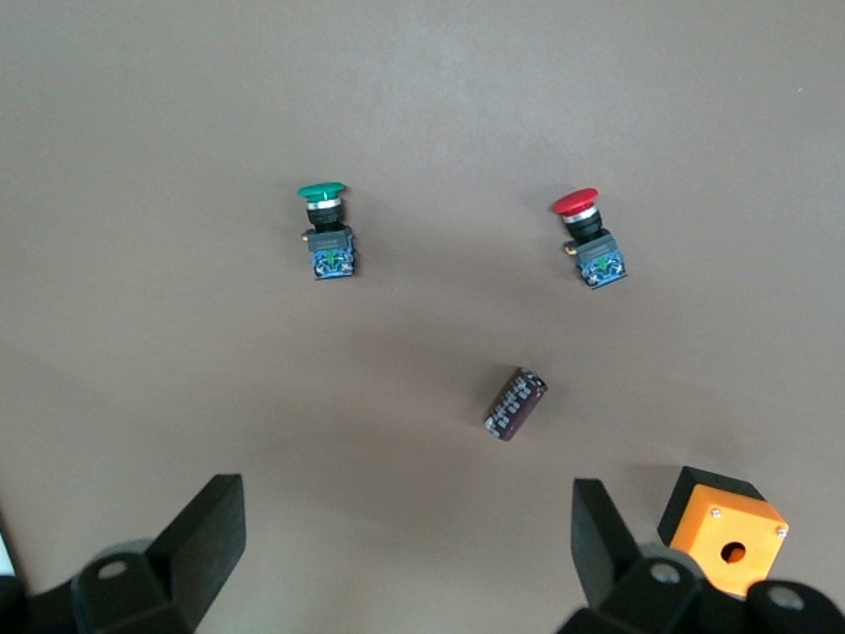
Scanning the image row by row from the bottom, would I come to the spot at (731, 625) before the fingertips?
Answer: Yes.
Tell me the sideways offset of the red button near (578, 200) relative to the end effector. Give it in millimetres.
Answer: 116 mm right, more or less.
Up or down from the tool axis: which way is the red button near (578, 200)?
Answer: It's up.
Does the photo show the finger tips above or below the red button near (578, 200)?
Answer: In the photo, the finger tips are below the red button near (578, 200).
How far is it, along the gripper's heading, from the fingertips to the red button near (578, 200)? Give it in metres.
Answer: The red button near (578, 200): 0.30 m.
